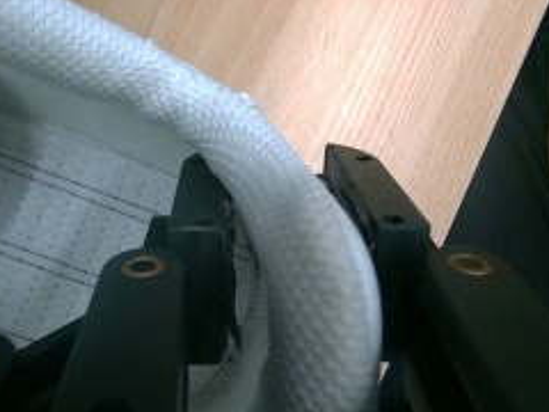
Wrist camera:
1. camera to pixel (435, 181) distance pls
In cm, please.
17 cm.
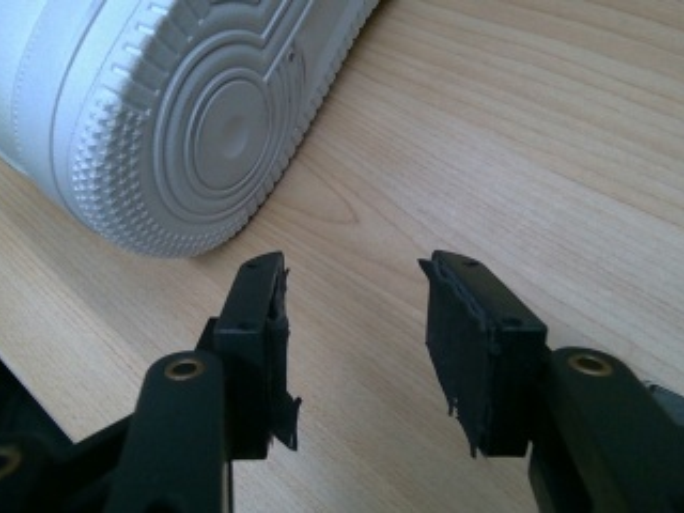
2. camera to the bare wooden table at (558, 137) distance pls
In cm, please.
17 cm.
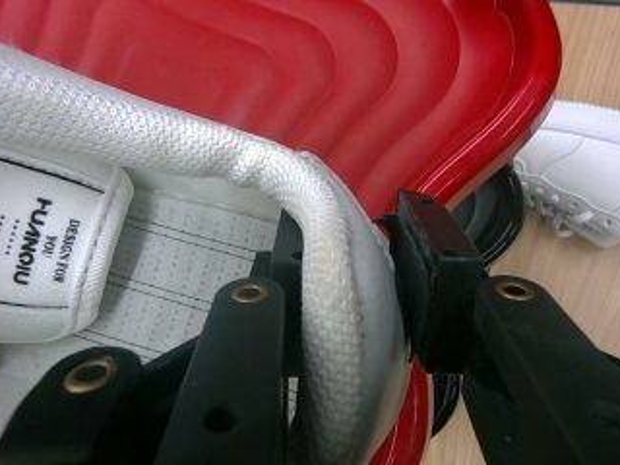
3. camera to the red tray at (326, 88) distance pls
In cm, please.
18 cm.
